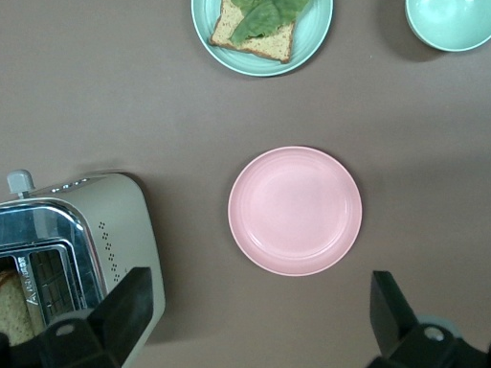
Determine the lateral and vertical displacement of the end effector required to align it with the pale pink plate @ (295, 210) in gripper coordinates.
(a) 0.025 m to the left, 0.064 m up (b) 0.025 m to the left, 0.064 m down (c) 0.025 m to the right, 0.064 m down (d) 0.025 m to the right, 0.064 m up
c
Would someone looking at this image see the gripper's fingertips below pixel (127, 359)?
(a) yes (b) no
b
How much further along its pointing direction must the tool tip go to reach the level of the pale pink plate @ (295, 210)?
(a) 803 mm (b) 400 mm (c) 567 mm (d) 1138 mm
b
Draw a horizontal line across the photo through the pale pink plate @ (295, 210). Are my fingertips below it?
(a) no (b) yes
b
